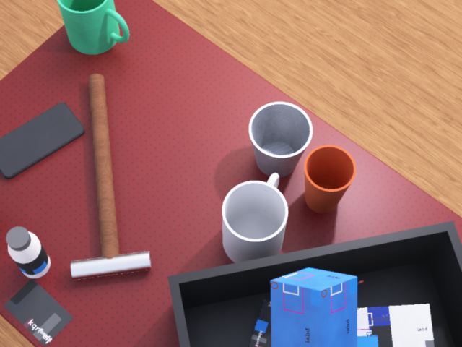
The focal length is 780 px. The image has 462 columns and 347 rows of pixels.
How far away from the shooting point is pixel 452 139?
6.913 ft

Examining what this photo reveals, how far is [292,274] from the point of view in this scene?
35.22 inches

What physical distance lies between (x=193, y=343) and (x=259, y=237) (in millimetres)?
181

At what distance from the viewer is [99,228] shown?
1.122m

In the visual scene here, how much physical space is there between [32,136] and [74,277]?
24.5 centimetres

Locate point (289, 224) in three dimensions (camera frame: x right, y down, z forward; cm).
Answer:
(8.7, 7.5, 114.4)

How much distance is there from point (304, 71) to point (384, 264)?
1187mm

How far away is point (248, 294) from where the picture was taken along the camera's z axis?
108.6cm

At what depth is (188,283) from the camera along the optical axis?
3.235 ft

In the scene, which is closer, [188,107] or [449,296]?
[449,296]

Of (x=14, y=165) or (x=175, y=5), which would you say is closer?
(x=14, y=165)

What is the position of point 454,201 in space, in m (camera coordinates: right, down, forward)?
(0.584, 0.073, 2.028)

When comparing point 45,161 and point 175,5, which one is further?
point 175,5

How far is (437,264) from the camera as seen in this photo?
1.076 meters

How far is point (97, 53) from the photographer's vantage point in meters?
1.272

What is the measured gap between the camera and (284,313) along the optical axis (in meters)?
0.864

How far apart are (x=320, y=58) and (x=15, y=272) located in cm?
133.1
